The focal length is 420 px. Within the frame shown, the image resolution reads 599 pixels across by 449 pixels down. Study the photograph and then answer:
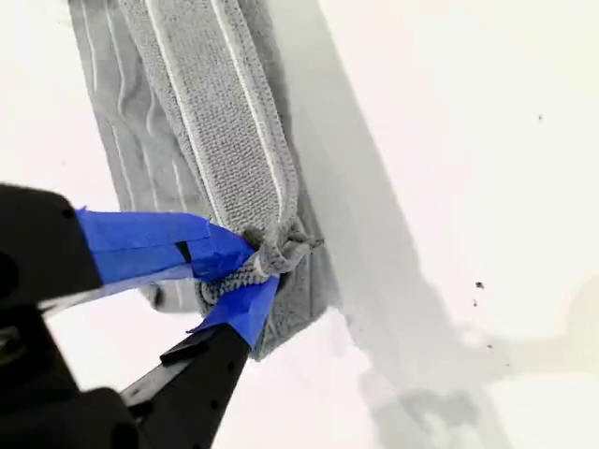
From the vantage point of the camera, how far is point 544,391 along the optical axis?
0.585 feet

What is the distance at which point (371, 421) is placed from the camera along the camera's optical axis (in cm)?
22.1

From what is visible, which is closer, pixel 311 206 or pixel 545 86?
pixel 545 86

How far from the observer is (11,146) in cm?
36.7

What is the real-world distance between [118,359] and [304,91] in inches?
9.78

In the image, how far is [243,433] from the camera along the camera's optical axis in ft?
0.88

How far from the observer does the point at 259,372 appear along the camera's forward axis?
25.6cm

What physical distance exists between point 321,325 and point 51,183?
0.846ft

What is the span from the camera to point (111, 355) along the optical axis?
0.33 m

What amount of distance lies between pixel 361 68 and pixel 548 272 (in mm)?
121

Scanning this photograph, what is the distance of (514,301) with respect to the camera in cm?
18.0

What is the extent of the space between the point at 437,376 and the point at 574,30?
155mm

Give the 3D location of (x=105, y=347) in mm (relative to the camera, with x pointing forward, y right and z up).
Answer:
(333, -155, -97)

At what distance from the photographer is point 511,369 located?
0.604ft

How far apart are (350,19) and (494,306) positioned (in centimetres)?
14.6

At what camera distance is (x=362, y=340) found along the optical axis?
0.22 metres

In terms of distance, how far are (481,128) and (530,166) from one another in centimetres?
2.5

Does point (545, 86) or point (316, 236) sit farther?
point (316, 236)

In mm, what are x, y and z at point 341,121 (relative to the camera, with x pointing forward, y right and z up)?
(209, 19, 51)

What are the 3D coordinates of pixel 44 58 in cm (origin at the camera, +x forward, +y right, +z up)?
(32.5, -19.8, 12.7)
